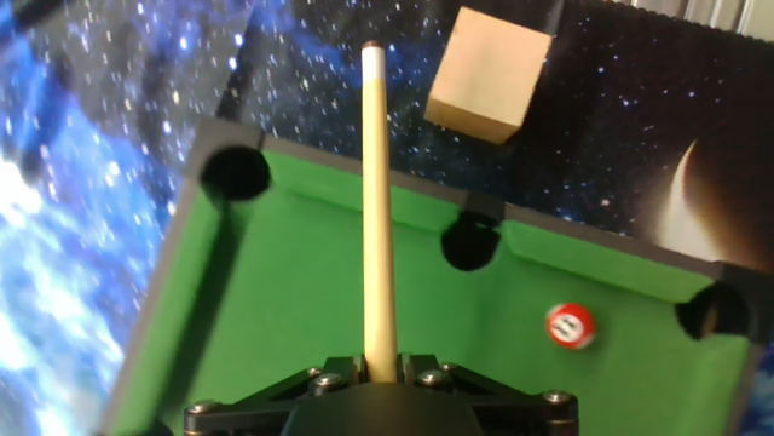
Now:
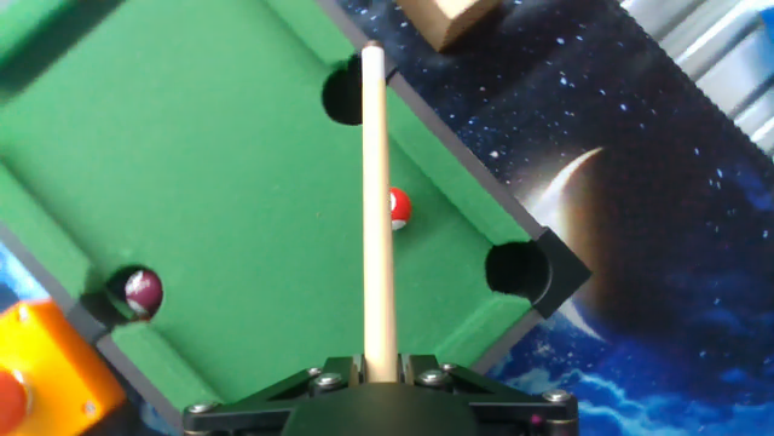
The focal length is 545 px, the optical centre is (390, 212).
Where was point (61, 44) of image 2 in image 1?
[232, 260]
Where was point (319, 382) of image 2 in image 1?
on the gripper
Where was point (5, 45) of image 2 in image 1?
[190, 284]
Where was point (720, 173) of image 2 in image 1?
out of view
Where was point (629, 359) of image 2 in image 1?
out of view
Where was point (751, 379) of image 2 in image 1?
out of view
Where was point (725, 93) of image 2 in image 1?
out of view
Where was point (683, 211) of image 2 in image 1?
out of view
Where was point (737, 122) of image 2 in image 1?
out of view
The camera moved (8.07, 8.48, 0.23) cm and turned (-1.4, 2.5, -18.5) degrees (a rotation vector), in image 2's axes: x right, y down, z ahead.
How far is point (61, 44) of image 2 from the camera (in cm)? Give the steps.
In image 1: (232, 260)
Lens distortion: small
With the camera's turn undone = (232, 260) rotated by (1.4, -2.5, 18.5) degrees = (201, 190)
Shift in y = 190 − 44 = 146 px
Pixels from centre = 190 − 212 = -22 px
Depth = (focal length × move down − pixels from centre × move ahead) / shift = (545 × 8.48 − (-22) × 0.23) / 146 = (4621.6 − (-5.06)) / 146 = 4626.66 / 146 = 31.7 cm
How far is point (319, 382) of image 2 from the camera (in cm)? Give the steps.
In image 1: it moves with the camera, so can't triangulate
Estimated depth ≈ 13.8 cm
